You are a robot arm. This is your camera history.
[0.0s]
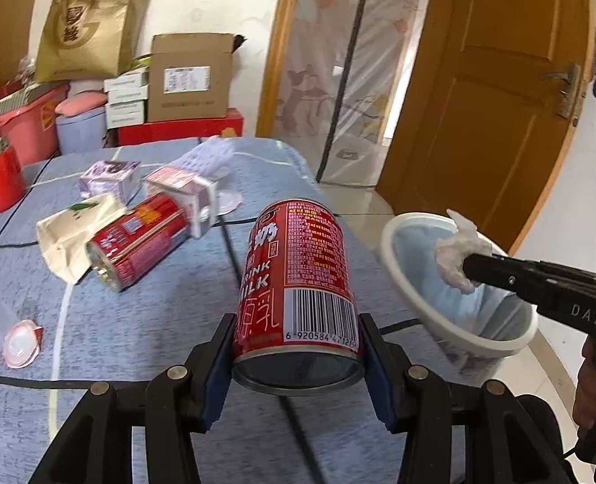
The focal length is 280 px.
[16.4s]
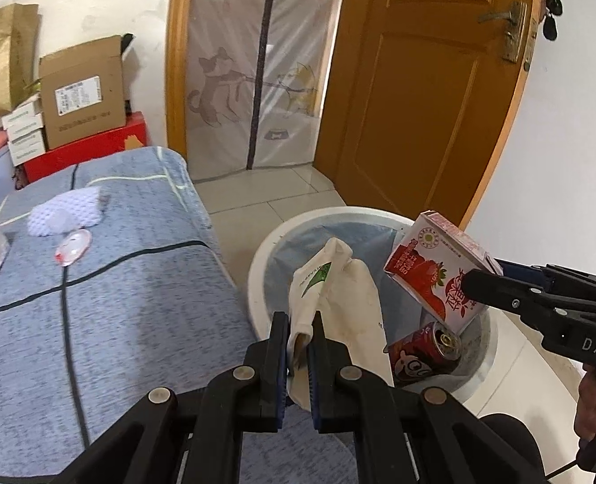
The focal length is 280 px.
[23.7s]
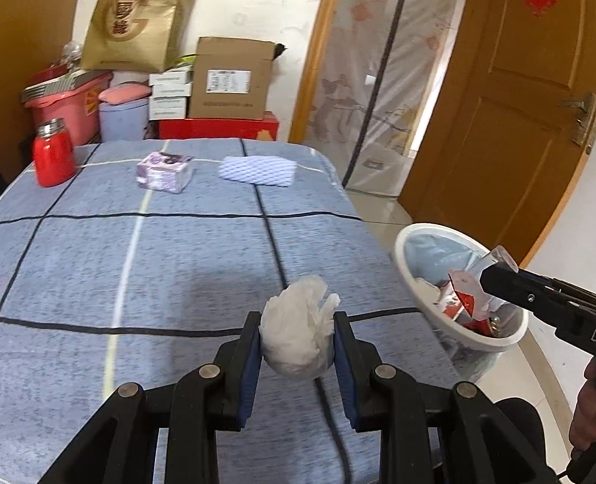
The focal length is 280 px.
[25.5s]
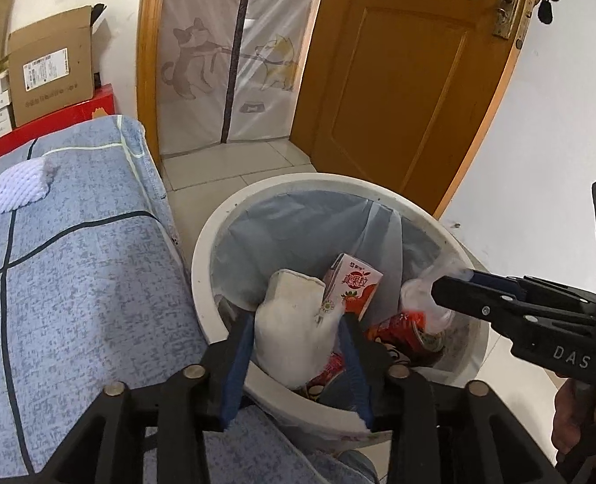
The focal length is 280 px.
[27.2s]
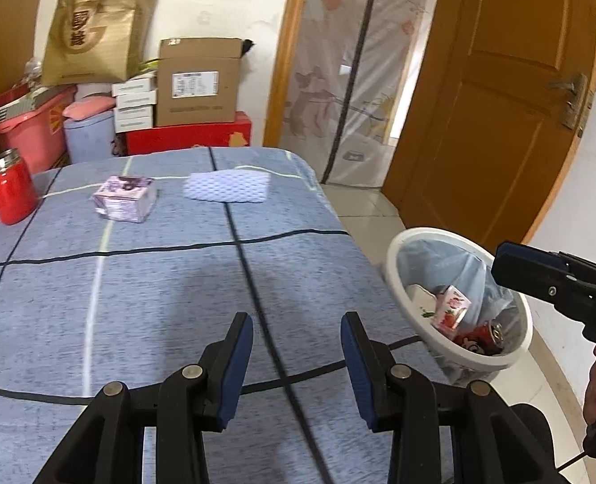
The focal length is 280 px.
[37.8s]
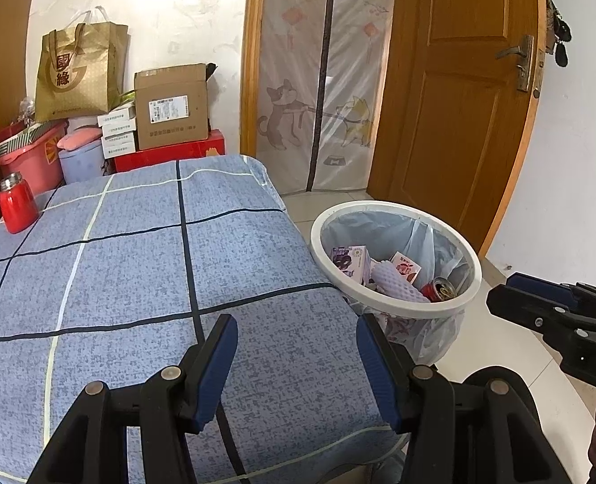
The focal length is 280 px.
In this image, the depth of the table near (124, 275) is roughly 265 mm.
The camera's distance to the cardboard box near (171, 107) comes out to 739 mm.
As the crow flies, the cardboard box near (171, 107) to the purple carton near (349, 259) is 756 mm.
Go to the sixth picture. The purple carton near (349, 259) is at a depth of 371 mm.
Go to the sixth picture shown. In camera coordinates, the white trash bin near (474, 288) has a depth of 279 mm.
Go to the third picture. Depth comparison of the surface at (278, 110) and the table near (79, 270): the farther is the surface at (278, 110).
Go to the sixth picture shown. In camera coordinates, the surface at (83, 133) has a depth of 667 mm.
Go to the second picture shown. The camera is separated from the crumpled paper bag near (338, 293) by 141 mm.
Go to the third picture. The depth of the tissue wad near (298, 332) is 103 mm.
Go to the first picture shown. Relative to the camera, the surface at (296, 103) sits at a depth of 1214 mm.
